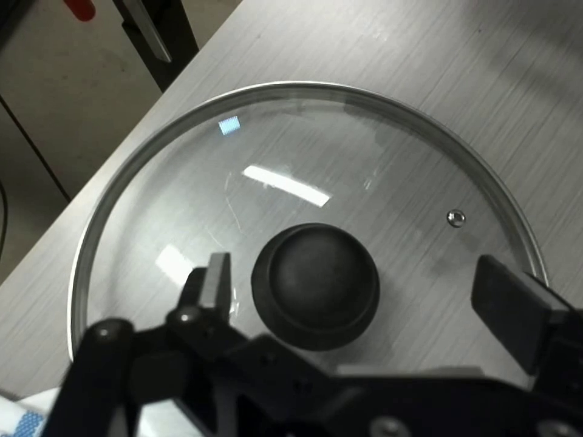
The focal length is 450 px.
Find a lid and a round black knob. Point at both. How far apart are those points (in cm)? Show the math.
Lid: pixel (305, 178), depth ≈ 26.3 cm
Round black knob: pixel (313, 280), depth ≈ 16.3 cm
Difference in the image plane ≈ 4.7 cm
Depth difference = 26.3 - 16.3 = 10.0 cm
Straight-line distance = sqrt(difference in the image plane^2 + depth difference^2) = sqrt(4.7^2 + 10.0^2) = 11.0 cm
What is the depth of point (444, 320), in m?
0.243
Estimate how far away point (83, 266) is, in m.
0.252
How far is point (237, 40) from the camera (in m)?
0.284
